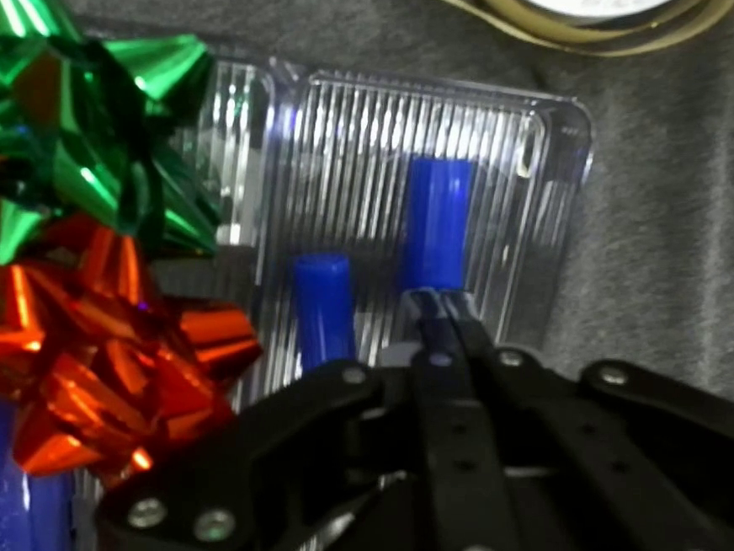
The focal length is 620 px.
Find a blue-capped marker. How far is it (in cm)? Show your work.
Pixel: (440, 178)
Opposite edges: (431, 287), (439, 160)
Apparent size = √((439 - 431)² + (287 - 160)²) = 127 px
True size ≈ 3.2 cm
Distance from the camera = focal length × true size / apparent size = 620 × 3.2 / 127 = 15.6 cm
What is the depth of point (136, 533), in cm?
8.1
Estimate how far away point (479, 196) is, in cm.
18.0
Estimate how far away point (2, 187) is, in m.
0.12
